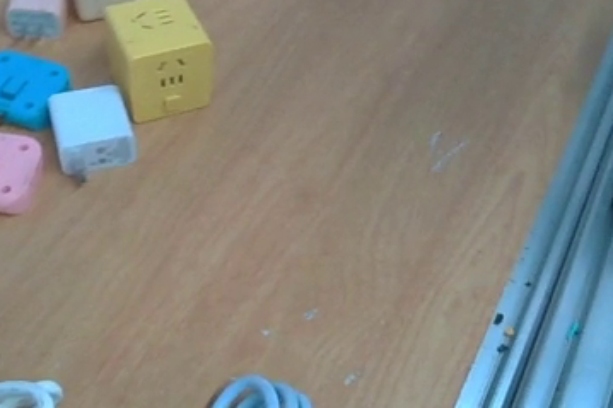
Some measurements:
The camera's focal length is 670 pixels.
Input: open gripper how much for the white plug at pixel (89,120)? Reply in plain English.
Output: Maybe 4.9 centimetres.
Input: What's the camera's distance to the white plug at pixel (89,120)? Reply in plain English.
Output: It's 43.9 centimetres away.
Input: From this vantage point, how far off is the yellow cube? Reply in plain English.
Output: I'd say 44.0 centimetres.
